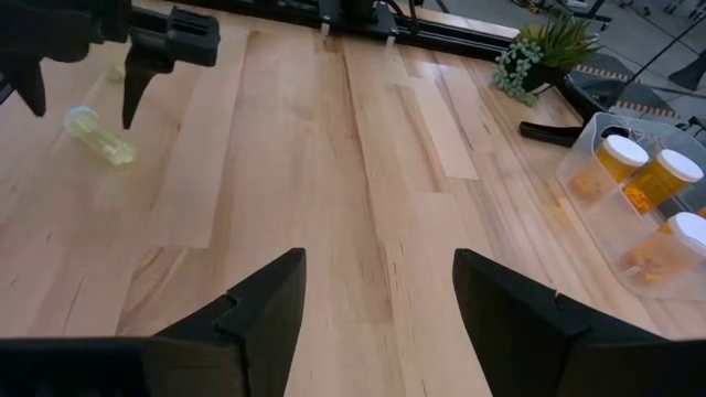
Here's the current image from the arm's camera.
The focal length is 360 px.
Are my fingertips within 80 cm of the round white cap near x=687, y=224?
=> yes
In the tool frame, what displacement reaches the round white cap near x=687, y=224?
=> right by 28.6 cm, down by 7.4 cm, forward by 19.2 cm
